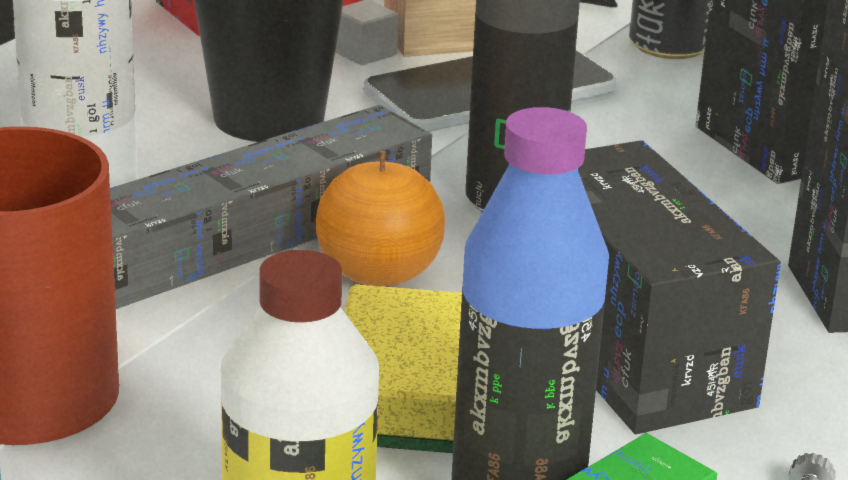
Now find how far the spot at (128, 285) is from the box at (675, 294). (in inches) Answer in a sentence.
The distance separating the box at (675, 294) and the spot at (128, 285) is roughly 10.6 inches.
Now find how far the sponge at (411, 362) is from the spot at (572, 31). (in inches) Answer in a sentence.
The distance separating the spot at (572, 31) and the sponge at (411, 362) is roughly 8.8 inches.
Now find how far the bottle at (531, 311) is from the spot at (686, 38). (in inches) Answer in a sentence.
The distance separating the spot at (686, 38) and the bottle at (531, 311) is roughly 20.6 inches.
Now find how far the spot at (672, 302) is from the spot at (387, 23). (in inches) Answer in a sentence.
The distance separating the spot at (387, 23) and the spot at (672, 302) is roughly 16.3 inches.
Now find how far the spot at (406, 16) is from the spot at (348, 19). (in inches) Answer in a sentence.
The distance separating the spot at (348, 19) and the spot at (406, 16) is roughly 1.4 inches.
